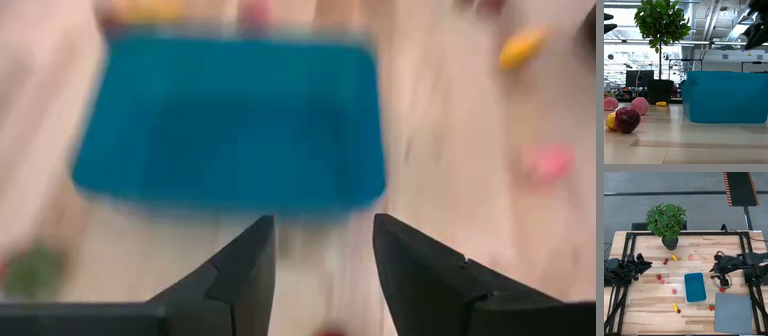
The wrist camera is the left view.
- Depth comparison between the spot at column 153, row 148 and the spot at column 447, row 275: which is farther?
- The spot at column 153, row 148, by depth.
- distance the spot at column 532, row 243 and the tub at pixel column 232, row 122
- Approximately 9.7 in.
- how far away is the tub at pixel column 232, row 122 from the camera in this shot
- Roughly 11.2 in from the viewpoint.
